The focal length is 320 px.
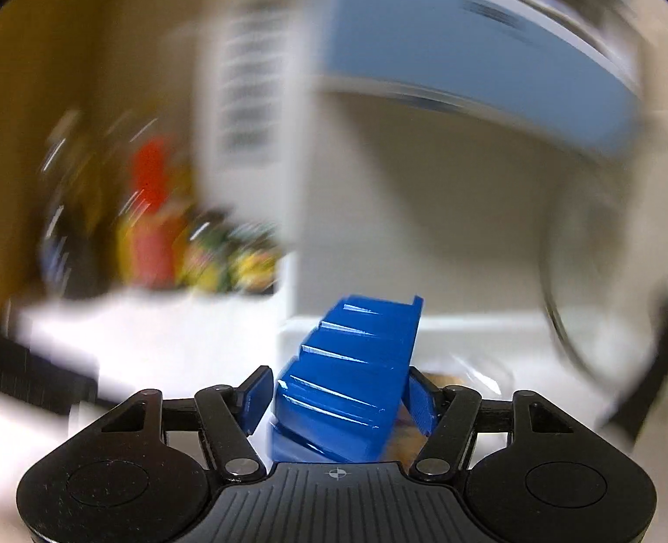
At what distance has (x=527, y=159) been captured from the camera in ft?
0.888

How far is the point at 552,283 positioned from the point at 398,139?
247 millimetres

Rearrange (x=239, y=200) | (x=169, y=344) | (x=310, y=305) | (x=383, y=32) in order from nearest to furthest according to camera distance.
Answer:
(x=383, y=32) → (x=310, y=305) → (x=169, y=344) → (x=239, y=200)

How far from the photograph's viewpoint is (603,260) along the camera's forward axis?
0.330 m

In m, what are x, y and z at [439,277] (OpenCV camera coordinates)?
(0.103, 0.005, 0.306)

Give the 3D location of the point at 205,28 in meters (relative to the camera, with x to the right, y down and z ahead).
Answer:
(-0.202, -0.388, 0.380)

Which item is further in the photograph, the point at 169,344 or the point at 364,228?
the point at 169,344

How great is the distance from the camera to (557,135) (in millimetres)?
195

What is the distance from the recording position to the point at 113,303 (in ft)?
1.322

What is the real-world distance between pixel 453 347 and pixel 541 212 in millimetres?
176

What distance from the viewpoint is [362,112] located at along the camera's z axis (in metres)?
0.241

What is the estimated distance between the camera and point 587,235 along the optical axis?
0.312 meters

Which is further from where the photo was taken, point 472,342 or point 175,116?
point 175,116

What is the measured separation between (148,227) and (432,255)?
36.0 cm

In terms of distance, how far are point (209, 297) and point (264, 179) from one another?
7.54 inches

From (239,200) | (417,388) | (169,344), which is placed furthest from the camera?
(239,200)

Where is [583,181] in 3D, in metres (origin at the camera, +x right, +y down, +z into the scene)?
(0.287, -0.110, 0.286)

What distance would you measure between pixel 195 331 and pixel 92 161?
0.300m

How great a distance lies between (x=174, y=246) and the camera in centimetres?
42.2

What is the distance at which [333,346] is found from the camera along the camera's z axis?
13.9 centimetres

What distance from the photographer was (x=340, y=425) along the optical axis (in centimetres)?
10.8

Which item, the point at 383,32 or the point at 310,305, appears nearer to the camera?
the point at 383,32

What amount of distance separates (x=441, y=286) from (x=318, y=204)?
14.4 centimetres
